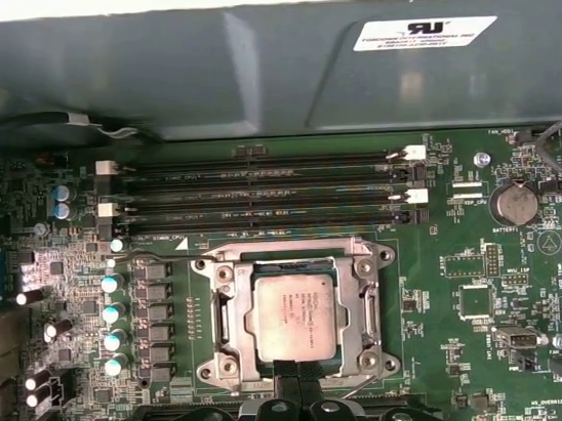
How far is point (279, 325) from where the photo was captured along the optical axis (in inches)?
7.85

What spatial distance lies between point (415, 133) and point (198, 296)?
0.139 metres

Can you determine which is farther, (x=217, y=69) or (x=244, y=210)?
(x=244, y=210)

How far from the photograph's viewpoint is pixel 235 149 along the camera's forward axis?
0.207m

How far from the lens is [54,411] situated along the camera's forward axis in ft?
0.664

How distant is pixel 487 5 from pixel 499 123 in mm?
139

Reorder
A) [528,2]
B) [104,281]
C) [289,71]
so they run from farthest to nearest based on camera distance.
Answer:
[104,281] → [289,71] → [528,2]

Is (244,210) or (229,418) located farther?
(244,210)

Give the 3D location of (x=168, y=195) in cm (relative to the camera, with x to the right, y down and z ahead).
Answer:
(-5.8, -0.8, 20.6)

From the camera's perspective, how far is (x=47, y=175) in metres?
0.205

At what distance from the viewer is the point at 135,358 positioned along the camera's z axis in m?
0.205

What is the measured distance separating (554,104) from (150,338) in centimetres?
21.5

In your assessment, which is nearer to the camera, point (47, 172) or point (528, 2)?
point (528, 2)

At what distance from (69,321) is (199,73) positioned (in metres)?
0.154

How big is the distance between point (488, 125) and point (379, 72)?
0.373 feet

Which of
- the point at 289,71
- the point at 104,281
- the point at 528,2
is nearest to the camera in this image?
the point at 528,2

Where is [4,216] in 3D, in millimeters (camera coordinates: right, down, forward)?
(-141, 3, 200)

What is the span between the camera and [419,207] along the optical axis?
19.6 cm

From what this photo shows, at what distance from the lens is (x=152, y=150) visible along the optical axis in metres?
0.207

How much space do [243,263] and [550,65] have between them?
144 mm

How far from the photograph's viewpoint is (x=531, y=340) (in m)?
0.198

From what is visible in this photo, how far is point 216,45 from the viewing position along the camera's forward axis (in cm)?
10.1

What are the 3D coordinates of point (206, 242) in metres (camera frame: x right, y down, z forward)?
(-0.038, 0.016, 0.206)
